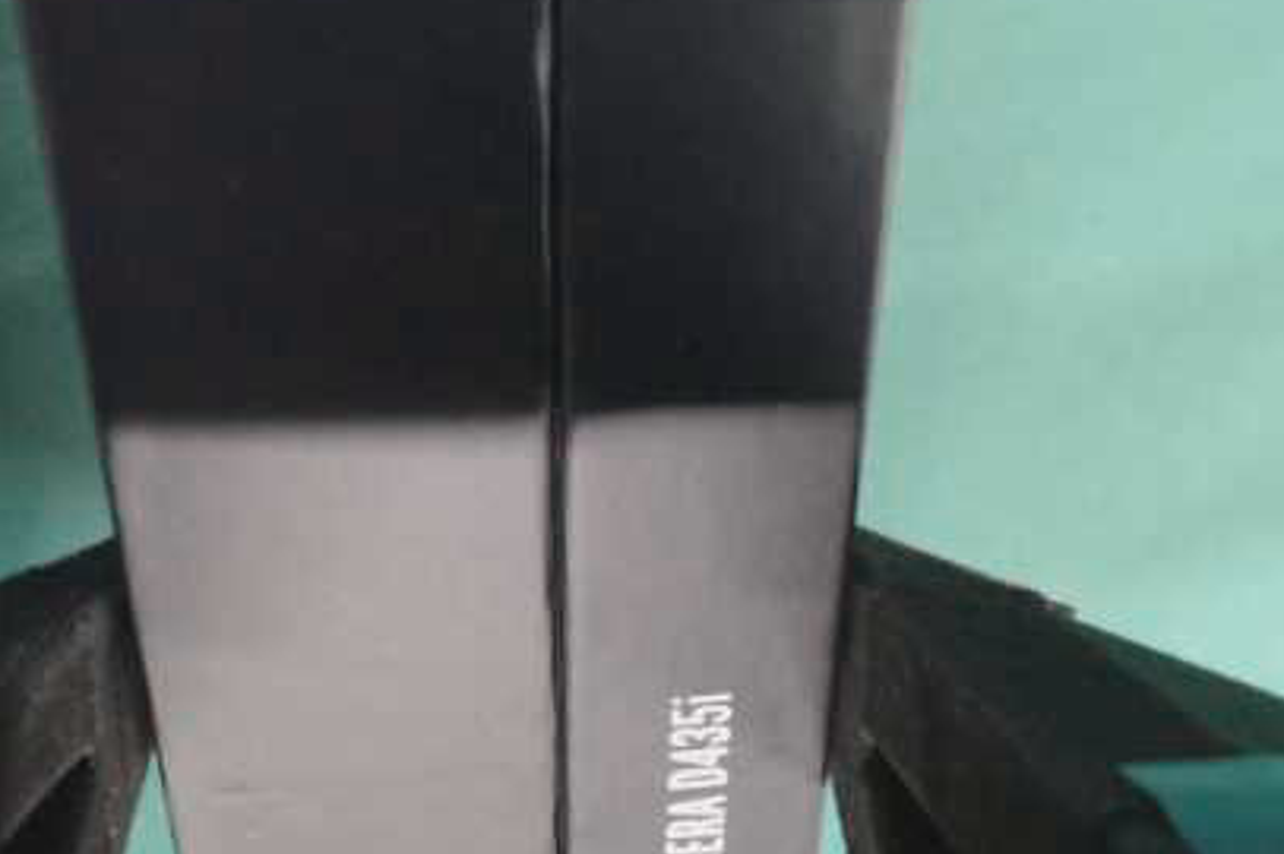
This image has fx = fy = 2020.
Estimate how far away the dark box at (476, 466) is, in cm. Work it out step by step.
True size ≈ 5.1 cm
Endpoints: (112, 466), (858, 466)
Size in the image = 858 - 112 = 746 px
Distance = focal length · true size / size in the image = 2020 · 5.1 / 746 = 13.8 cm
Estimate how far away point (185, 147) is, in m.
0.121
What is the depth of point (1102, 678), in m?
0.120
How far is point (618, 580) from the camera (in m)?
0.144
